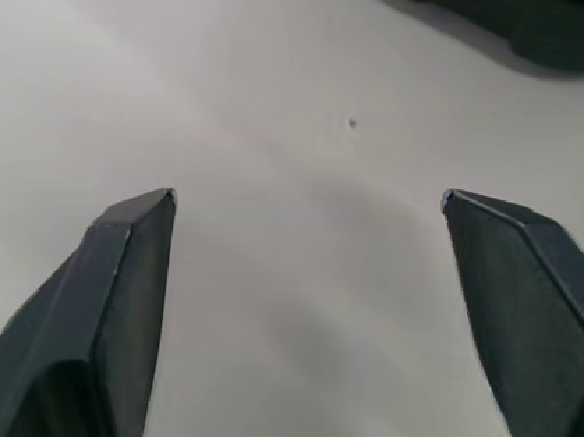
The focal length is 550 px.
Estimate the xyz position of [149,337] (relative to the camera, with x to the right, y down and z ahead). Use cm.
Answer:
(-2.1, 1.7, 8.0)

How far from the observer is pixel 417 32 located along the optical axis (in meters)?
0.15

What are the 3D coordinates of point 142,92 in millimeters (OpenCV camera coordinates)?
(-40, -33, 142)

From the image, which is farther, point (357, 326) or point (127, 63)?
point (127, 63)

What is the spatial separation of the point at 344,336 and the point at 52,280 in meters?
0.06

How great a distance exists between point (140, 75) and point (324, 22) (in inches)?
2.05

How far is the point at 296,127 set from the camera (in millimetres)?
136

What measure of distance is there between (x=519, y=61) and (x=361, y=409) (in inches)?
3.74

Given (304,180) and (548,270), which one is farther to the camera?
(304,180)

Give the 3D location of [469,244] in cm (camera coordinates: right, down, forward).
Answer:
(3.0, 0.4, 9.6)

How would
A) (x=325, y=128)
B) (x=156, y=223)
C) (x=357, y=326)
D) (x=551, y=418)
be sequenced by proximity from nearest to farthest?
(x=551, y=418) → (x=156, y=223) → (x=357, y=326) → (x=325, y=128)

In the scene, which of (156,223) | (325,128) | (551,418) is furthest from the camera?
(325,128)

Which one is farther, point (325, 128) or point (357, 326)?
point (325, 128)

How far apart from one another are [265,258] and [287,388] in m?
0.03

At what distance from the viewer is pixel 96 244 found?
72 mm

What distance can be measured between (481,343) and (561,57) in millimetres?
87

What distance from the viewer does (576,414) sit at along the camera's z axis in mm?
66

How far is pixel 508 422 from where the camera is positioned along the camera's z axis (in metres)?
0.08

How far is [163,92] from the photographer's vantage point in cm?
14.2

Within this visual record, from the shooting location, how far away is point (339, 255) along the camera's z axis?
122 millimetres

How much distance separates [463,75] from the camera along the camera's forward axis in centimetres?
14.0

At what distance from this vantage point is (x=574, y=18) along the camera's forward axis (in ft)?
0.42

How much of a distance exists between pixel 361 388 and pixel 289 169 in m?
0.05
